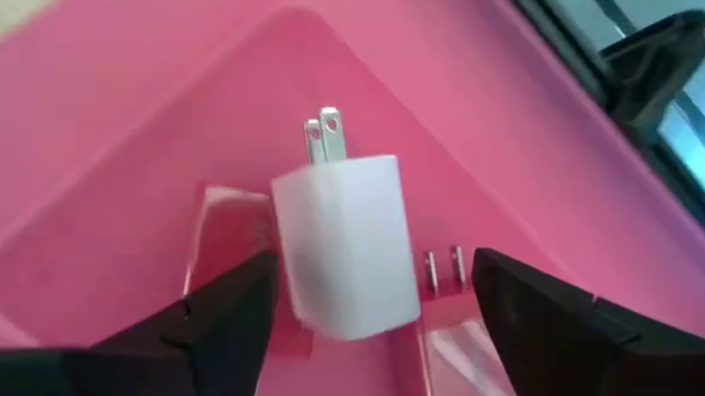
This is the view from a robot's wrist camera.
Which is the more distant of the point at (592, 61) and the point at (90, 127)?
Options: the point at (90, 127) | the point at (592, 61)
the point at (592, 61)

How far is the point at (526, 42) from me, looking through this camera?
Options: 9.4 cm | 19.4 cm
19.4 cm

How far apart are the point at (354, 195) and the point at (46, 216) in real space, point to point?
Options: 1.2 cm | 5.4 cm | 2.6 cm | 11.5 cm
11.5 cm

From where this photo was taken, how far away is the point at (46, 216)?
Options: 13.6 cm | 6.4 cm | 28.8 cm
13.6 cm

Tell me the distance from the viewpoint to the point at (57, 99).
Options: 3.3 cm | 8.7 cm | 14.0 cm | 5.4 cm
14.0 cm

